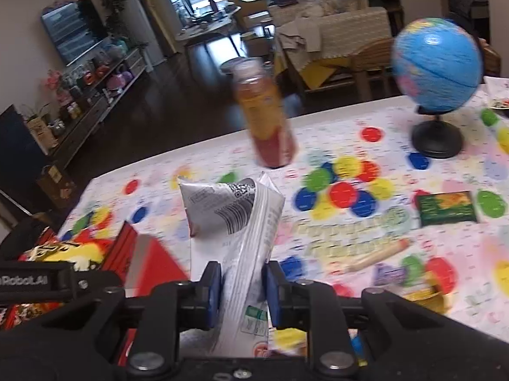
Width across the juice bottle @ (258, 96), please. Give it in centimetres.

roughly 6.0 centimetres

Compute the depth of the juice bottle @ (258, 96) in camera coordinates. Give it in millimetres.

roughly 470 millimetres

